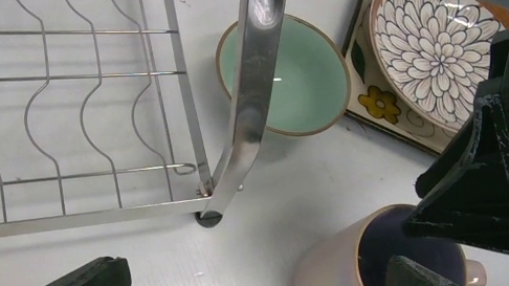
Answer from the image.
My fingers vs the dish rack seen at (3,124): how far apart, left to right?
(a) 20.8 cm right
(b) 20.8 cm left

b

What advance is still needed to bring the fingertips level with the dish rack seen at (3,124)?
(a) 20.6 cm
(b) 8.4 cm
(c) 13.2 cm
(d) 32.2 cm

a

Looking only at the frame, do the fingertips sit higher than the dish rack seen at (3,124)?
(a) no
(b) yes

a

